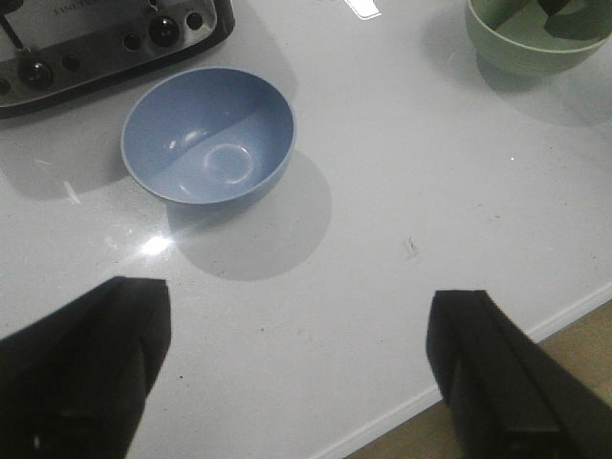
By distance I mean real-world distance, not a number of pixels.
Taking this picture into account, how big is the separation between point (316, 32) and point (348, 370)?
1.145 feet

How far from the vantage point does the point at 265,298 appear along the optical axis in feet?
1.160

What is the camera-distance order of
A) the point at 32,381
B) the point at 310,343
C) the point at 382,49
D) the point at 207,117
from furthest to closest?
the point at 382,49, the point at 207,117, the point at 310,343, the point at 32,381

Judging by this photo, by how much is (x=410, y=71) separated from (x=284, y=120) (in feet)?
0.539

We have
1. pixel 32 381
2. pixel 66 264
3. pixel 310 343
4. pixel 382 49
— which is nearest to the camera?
pixel 32 381

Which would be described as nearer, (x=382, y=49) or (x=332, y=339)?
(x=332, y=339)

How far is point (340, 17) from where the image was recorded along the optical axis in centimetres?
51.3

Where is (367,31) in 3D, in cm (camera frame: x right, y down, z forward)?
(6.5, -18.9, 50.1)

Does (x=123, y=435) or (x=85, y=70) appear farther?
(x=85, y=70)

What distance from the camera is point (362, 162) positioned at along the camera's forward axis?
1.357 feet

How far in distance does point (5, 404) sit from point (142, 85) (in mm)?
444

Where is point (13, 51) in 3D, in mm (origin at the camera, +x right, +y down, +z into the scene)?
(-243, -130, 391)

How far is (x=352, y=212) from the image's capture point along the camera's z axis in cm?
38.8

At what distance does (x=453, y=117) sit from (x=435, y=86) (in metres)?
0.041

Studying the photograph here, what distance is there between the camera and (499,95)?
0.450m

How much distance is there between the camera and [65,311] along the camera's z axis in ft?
0.293

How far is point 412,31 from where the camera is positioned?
0.499 metres

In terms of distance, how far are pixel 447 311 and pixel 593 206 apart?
357 mm

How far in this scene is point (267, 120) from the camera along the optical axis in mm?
403

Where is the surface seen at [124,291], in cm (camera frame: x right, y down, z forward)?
(-3.9, 1.8, 10.0)

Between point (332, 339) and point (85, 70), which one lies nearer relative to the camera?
point (332, 339)

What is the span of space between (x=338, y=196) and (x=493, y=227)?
0.127m

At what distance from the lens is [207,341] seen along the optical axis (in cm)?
33.9
